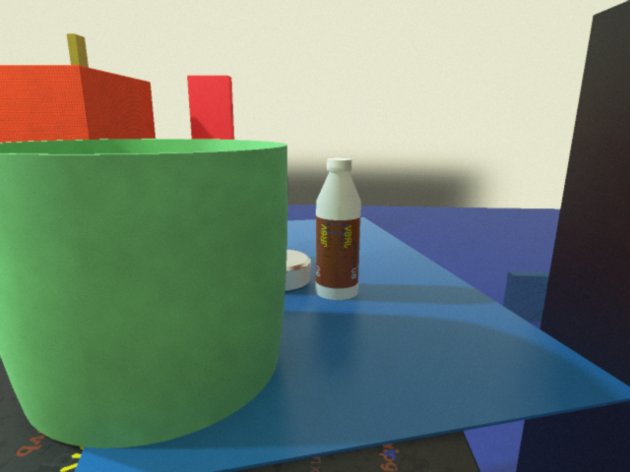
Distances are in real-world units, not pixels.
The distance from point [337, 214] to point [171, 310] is 26.4 cm.
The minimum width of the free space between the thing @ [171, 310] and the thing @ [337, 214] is 9.1 cm.
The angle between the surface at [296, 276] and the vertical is 0 deg.
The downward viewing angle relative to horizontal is 15 deg.
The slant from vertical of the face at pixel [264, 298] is 3 deg.
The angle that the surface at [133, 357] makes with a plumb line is 4 deg.
